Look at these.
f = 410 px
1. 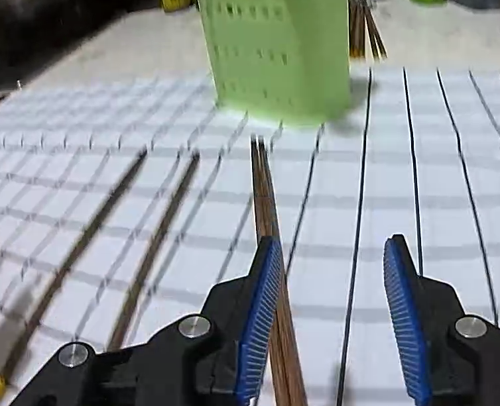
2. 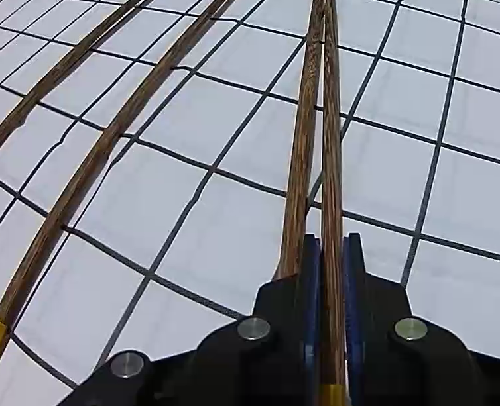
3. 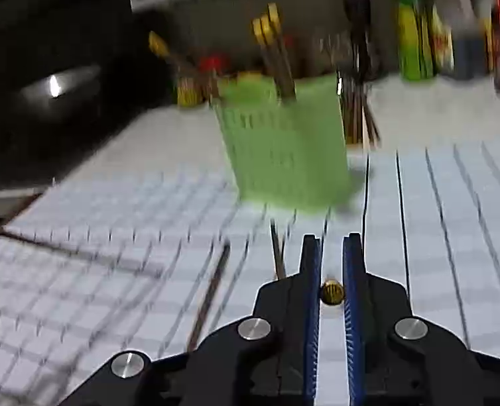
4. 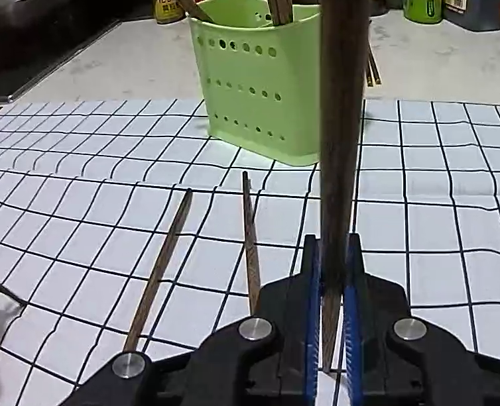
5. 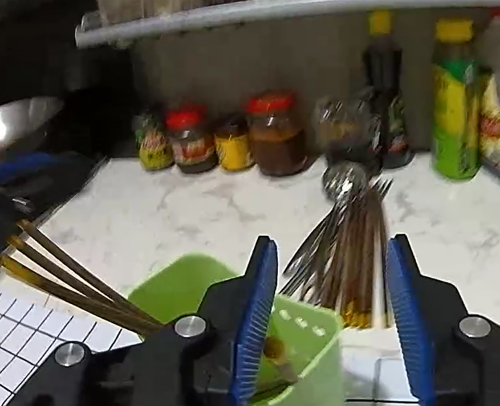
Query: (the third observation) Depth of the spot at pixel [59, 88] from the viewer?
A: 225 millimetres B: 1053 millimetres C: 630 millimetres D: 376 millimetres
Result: B: 1053 millimetres
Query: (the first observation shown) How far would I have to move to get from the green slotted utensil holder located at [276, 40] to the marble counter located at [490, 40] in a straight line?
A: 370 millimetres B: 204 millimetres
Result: A: 370 millimetres
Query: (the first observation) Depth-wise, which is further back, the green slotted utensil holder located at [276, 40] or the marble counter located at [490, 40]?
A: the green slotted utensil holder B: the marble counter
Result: B: the marble counter
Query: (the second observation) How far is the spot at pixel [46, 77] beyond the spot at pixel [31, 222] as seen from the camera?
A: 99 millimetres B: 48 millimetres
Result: B: 48 millimetres
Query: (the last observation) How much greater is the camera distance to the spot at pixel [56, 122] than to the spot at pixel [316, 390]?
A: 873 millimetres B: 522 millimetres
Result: B: 522 millimetres
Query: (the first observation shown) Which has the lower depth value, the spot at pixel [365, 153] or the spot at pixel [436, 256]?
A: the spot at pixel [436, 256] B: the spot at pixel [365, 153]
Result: A: the spot at pixel [436, 256]
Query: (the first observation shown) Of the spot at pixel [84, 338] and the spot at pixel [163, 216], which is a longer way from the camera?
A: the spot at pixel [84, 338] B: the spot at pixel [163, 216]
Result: B: the spot at pixel [163, 216]
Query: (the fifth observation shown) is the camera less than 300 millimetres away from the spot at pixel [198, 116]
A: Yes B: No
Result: B: No
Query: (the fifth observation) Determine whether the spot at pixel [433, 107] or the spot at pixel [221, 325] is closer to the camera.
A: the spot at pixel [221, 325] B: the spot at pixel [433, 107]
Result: A: the spot at pixel [221, 325]
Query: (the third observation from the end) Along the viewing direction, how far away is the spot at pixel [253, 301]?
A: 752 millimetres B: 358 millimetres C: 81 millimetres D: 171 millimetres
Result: B: 358 millimetres
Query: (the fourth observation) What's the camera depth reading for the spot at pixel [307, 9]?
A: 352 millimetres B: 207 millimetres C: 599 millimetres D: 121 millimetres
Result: A: 352 millimetres
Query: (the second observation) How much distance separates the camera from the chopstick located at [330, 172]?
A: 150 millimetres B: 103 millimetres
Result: A: 150 millimetres
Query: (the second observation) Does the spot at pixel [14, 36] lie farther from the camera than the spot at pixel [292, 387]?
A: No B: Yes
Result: B: Yes
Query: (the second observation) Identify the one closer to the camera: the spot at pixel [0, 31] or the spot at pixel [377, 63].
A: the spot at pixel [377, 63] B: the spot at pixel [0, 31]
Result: A: the spot at pixel [377, 63]
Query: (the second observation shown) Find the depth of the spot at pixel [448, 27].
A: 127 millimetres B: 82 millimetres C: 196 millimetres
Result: C: 196 millimetres
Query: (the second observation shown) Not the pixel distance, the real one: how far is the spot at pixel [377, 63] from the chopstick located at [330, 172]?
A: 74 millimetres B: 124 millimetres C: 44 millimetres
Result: A: 74 millimetres
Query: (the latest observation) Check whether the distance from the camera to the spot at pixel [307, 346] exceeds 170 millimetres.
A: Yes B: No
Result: A: Yes
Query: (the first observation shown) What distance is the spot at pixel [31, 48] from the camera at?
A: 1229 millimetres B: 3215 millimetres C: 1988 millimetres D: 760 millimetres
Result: D: 760 millimetres
